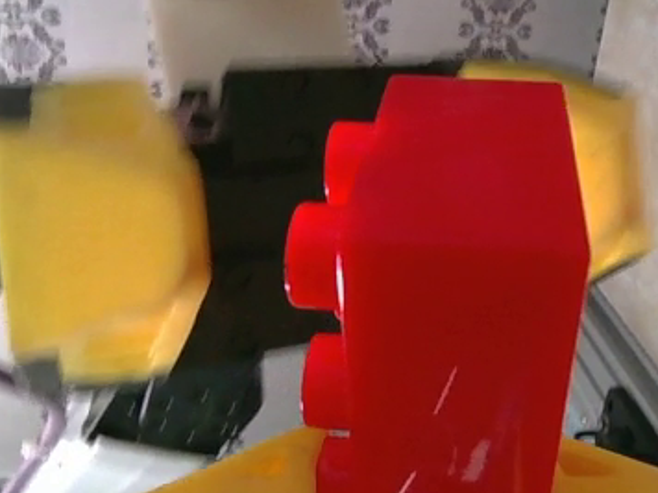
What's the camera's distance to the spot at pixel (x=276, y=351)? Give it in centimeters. 17.8cm
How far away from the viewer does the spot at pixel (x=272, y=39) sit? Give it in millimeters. 183mm
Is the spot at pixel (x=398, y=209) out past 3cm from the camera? Yep
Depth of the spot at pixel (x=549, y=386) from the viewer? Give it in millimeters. 59mm
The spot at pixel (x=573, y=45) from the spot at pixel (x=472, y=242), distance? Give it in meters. 0.660m
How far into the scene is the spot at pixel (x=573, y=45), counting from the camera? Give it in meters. 0.649m
